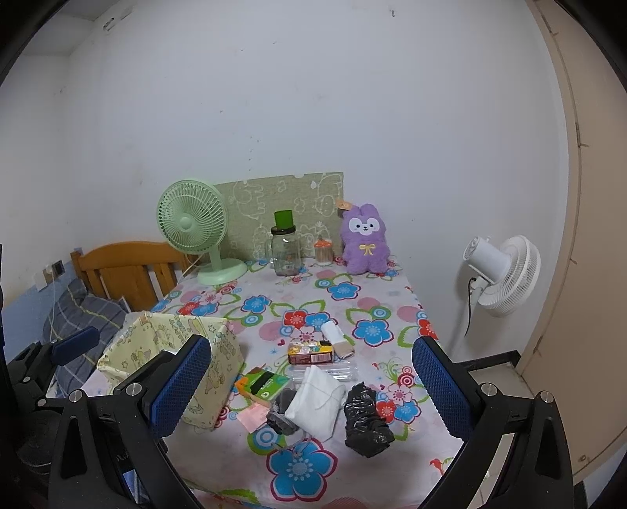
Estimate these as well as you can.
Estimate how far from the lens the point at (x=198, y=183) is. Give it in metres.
0.541m, roughly.

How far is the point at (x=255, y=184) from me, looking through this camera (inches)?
Approximately 29.3in.

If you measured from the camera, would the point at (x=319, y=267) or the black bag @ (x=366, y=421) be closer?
The black bag @ (x=366, y=421), by the look of it.

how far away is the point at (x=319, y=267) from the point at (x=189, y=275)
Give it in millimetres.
It comes to 454mm.

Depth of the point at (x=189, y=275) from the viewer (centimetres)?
Close to 76.9cm.

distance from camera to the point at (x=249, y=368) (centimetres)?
Around 38.2cm.

